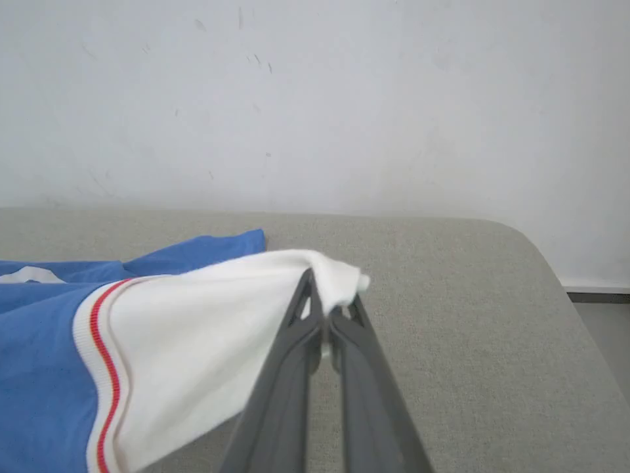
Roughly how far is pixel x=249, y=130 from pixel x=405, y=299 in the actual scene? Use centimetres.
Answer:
40.2 cm
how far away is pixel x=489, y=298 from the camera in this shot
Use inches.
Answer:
15.6 in
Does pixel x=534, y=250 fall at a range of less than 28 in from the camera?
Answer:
yes
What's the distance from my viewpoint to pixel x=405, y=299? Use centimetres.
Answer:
39.2 cm
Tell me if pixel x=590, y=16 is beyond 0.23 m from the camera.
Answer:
yes
